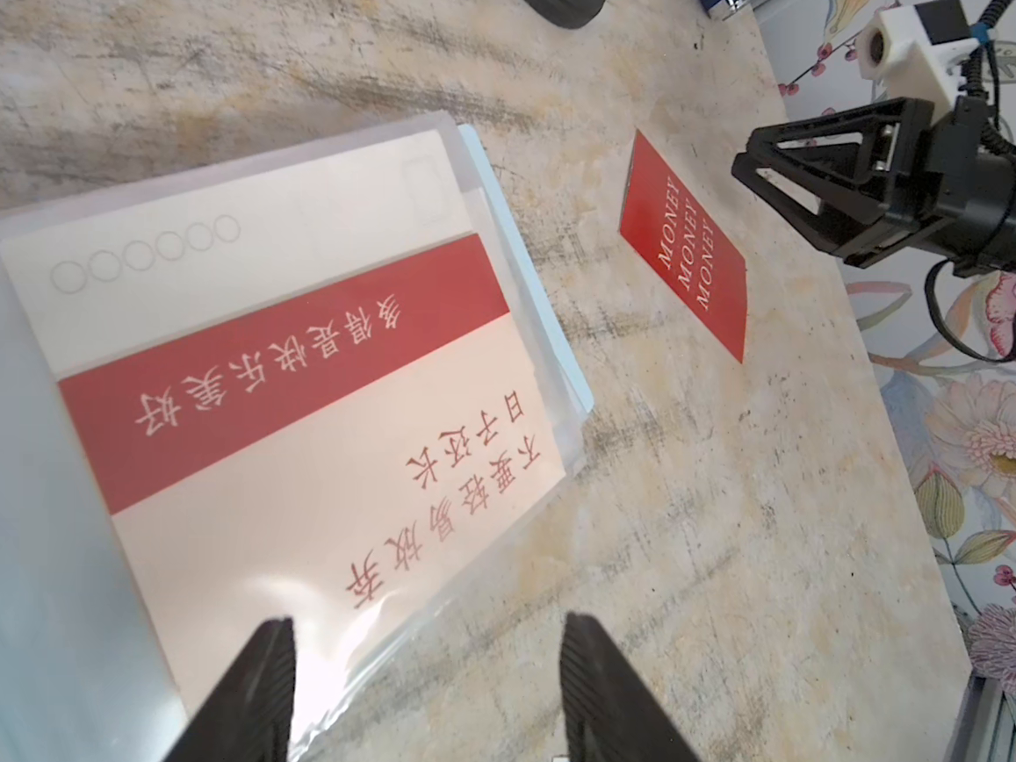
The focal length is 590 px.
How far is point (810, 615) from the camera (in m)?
0.383
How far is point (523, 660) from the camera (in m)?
0.230
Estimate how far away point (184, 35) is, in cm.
20.6
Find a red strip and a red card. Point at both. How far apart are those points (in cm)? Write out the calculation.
Red strip: pixel (443, 286), depth ≈ 20.5 cm
Red card: pixel (672, 232), depth ≈ 39.2 cm
Difference in the image plane ≈ 16.1 cm
Depth difference = 39.2 − 20.5 = 18.7 cm
Total distance = √(difference in the image plane² + depth difference²) = √(16.1² + 18.7²) = 24.7 cm
